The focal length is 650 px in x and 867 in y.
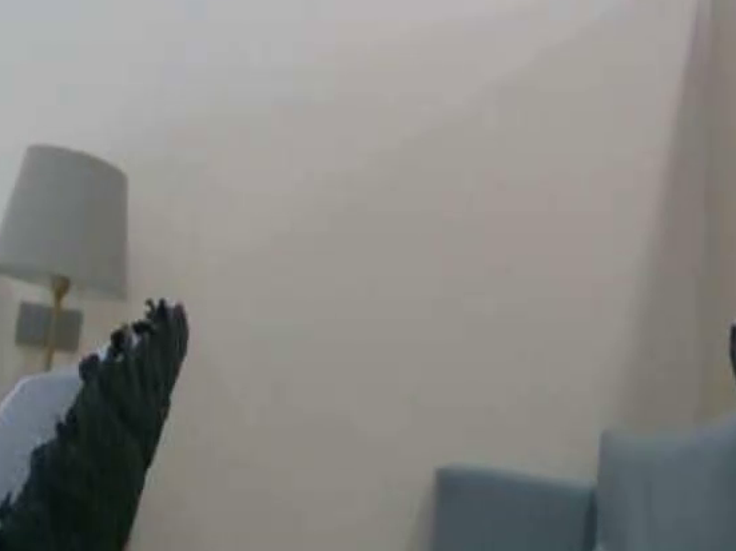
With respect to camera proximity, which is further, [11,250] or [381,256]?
[381,256]

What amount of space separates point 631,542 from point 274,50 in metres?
1.45

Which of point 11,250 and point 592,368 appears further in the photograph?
point 592,368

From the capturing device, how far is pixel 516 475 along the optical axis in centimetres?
172.0

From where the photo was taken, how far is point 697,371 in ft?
6.23

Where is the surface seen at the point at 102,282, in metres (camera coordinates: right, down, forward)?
(-0.661, 0.014, 1.665)

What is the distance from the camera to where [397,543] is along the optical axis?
181.7 centimetres

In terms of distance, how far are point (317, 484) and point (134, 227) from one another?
78.4 centimetres

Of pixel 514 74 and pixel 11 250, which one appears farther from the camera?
pixel 514 74

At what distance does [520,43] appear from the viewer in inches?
81.18

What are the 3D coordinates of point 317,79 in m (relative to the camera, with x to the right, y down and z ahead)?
(-0.150, -0.449, 2.035)

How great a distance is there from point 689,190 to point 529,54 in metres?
0.59

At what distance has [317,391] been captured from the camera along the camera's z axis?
1889 mm

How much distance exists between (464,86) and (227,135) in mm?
731

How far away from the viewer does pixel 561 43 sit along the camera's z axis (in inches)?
81.27

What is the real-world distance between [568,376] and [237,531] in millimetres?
1016

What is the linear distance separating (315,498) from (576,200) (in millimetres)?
1033

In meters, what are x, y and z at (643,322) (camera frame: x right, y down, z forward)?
(0.836, 0.106, 1.924)

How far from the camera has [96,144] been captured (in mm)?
2001

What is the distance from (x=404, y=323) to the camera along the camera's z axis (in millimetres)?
1922

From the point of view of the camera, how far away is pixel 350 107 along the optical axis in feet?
6.64
